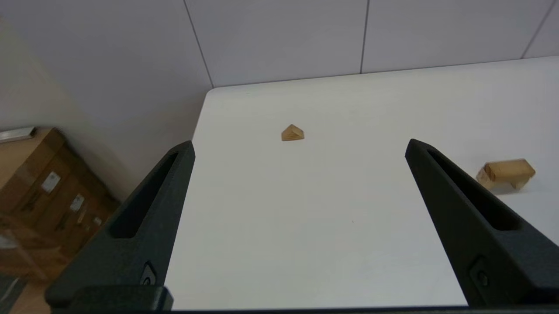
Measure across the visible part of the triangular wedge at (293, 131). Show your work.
Actual size ≈ 4.7 cm
Edge pixels: (281, 133), (303, 131)
Size in pixels = √((303 − 281)² + (133 − 131)²) = 22 px
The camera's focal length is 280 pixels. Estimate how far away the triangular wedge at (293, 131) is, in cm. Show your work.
Depth = focal length × actual size ÷ size in pixels = 280 × 4.7 ÷ 22 = 59.8 cm
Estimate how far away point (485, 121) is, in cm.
57.5
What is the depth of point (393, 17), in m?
0.634
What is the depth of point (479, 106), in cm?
60.6
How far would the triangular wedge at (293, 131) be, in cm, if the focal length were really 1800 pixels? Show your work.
Depth = focal length × actual size ÷ size in pixels = 1800 × 4.7 ÷ 22 = 384.5 cm
